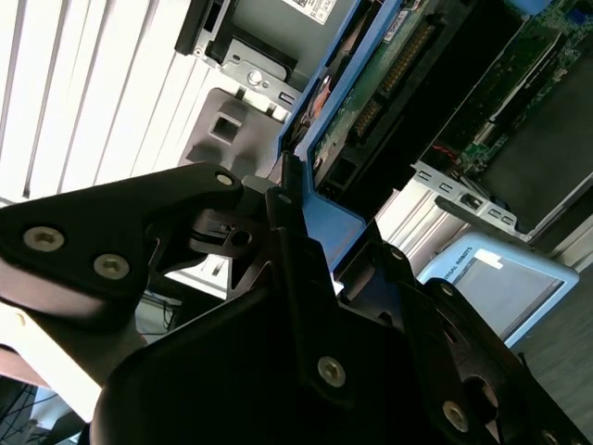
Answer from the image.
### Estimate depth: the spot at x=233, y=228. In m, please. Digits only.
0.107

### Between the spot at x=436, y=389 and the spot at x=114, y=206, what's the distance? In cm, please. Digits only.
7.8

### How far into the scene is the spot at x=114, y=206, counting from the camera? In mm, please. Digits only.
81

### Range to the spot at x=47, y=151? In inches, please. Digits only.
18.2

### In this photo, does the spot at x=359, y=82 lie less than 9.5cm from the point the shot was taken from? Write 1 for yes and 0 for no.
0

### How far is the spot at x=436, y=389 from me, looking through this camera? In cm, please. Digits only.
7.3

